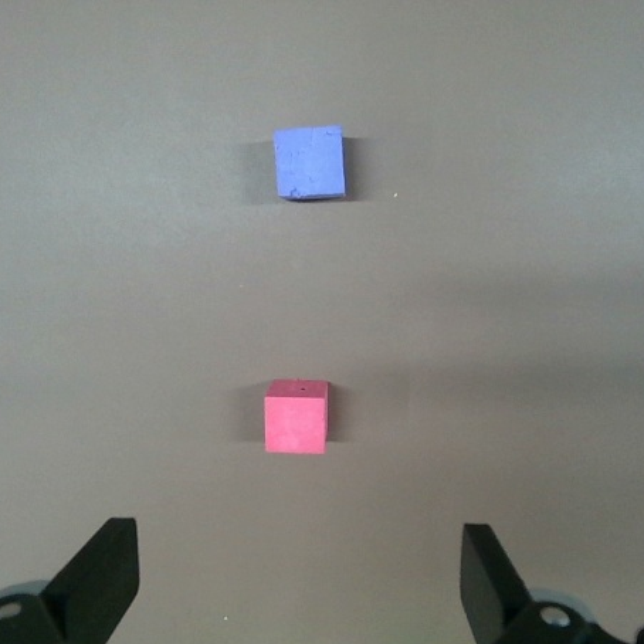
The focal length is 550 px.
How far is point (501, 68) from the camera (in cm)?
52.4
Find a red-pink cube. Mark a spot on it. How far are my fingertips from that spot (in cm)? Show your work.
Where the fingertips would meet: at (300, 554), depth ≈ 16.4 cm
Red-pink cube: at (294, 403), depth ≈ 54.3 cm
Ahead = object depth - fingertip depth = 54.3 - 16.4 = 37.9 cm
Right of the fingertips ≈ -3.0 cm
Down from the fingertips ≈ -0.6 cm
Distance = √(ahead² + right² + down²) = √(37.9² + (-3.0)² + (-0.6)²) = 38.0 cm
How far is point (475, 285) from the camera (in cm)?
57.0
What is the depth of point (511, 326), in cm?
57.9
